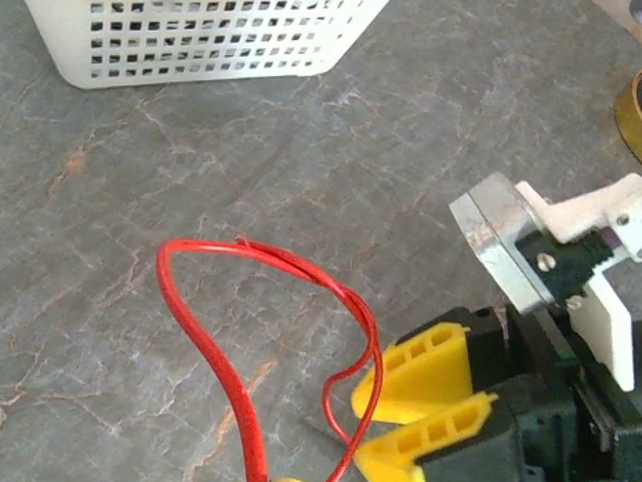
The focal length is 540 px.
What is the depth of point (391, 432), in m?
0.22
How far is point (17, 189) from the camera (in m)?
0.31
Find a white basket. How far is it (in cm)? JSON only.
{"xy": [126, 32], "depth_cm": 29.8}
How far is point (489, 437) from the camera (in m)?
0.19
